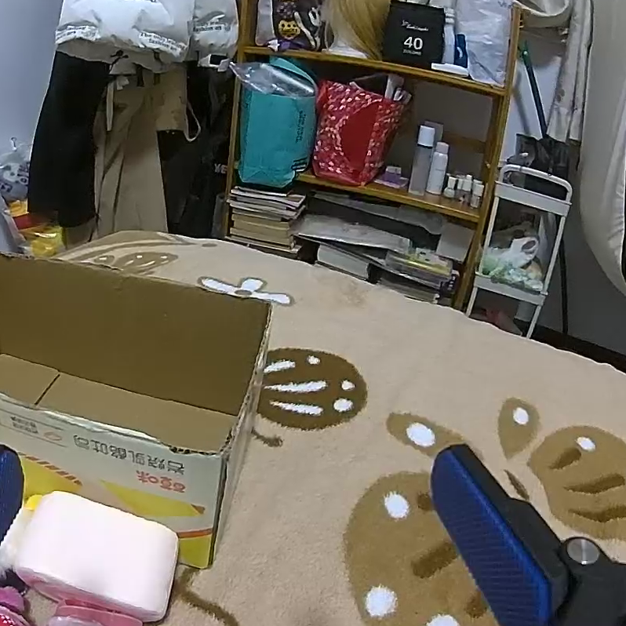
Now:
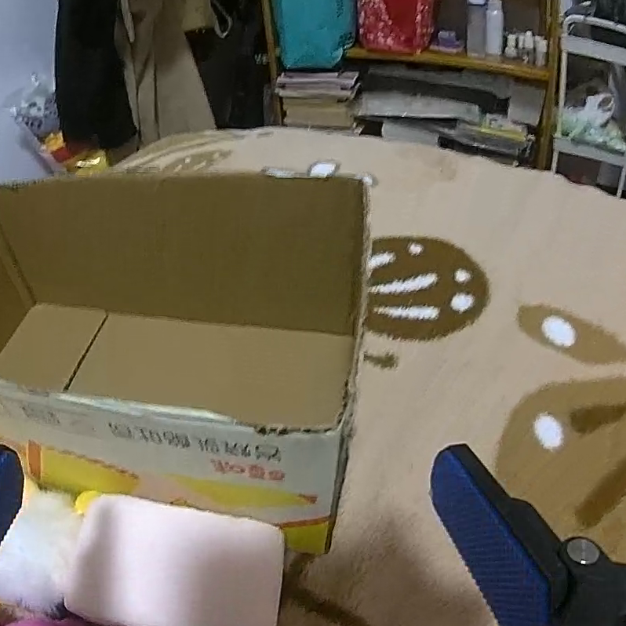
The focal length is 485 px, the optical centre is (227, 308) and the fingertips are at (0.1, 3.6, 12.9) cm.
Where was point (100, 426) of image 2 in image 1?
[67, 437]
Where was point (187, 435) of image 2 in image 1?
[126, 449]
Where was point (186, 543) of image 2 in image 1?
[110, 532]
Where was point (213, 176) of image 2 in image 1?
[160, 281]
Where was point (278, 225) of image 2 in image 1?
[203, 329]
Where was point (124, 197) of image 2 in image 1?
[91, 285]
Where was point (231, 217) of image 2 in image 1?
[170, 319]
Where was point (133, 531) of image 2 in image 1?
[72, 520]
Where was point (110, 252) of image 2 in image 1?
[72, 326]
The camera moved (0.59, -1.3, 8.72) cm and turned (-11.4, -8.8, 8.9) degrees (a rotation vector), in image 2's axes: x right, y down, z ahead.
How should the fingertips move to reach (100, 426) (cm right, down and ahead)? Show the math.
Match in image 1: (67, 437)
Lens distortion: too large to triangulate
Depth by eye ~ 15.2 cm
Right of the camera ~ -4.2 cm
Down from the camera ~ 3.9 cm
From the fingertips = (right, down, depth) - fingertips = (-4.2, 3.9, 15.2) - (0.1, 3.6, 12.9) = (-4.3, 0.3, 2.3) cm
Would closing now pinch that exact spot? no
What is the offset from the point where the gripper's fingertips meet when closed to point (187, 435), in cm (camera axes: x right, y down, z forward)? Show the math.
Match in image 1: (126, 449)
Lens distortion: too large to triangulate
Depth by eye ~ 14.2 cm
Right of the camera = (x - centre x) * depth / focal length = (187 - 227) * 14.2 / 485 = -1.2 cm
Down from the camera = (y - centre y) * depth / focal length = (435 - 308) * 14.2 / 485 = 3.7 cm
From the fingertips = (right, down, depth) - fingertips = (-1.2, 3.7, 14.2) - (0.1, 3.6, 12.9) = (-1.3, 0.1, 1.3) cm
Would closing now pinch that exact spot? maybe
